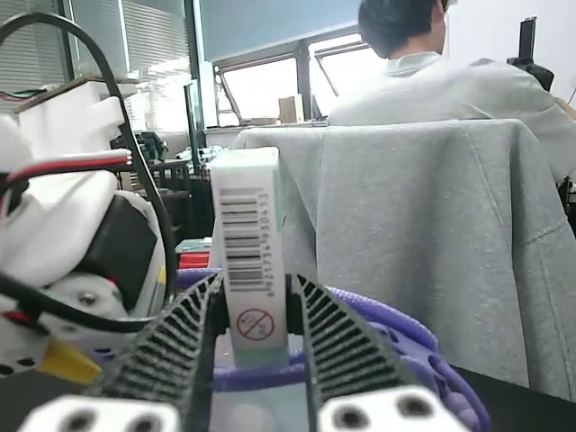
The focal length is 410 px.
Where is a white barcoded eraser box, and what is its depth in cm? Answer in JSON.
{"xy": [263, 328], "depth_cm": 12.5}
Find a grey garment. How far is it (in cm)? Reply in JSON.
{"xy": [433, 220], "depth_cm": 51.8}
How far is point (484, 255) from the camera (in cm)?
48.4
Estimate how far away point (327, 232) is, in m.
0.58
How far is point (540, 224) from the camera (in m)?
0.47
